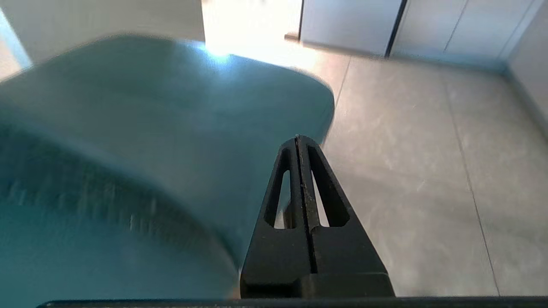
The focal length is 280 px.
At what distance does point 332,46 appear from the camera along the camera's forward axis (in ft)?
6.604

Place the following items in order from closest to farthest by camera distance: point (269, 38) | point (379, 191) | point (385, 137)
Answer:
point (379, 191)
point (385, 137)
point (269, 38)

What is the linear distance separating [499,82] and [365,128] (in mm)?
1160

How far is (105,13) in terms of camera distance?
573 mm

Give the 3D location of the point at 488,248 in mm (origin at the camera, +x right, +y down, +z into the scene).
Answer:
(705, 302, 906)

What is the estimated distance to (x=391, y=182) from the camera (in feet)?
3.617

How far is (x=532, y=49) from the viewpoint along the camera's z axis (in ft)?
5.340

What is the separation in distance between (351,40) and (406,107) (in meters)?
0.711

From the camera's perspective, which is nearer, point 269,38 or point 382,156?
point 382,156

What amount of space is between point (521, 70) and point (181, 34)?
2.034 meters

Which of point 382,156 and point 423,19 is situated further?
point 423,19

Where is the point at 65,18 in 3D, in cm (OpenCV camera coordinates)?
(-39.0, -25.9, 50.7)

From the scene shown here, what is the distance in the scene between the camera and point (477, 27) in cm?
168.6

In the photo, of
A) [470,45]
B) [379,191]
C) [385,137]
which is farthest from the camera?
[470,45]

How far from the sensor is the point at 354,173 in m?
1.130

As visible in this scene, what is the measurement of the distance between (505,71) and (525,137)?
2.173 ft

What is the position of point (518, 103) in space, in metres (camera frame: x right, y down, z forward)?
(1.418, -0.312, 1.593)

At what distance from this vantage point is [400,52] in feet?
6.385

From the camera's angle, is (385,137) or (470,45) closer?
(385,137)

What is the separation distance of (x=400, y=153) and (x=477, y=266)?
525 mm

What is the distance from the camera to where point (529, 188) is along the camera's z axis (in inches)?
43.70

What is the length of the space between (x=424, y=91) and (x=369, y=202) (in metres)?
1.010

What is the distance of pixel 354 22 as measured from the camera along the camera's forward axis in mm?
1853
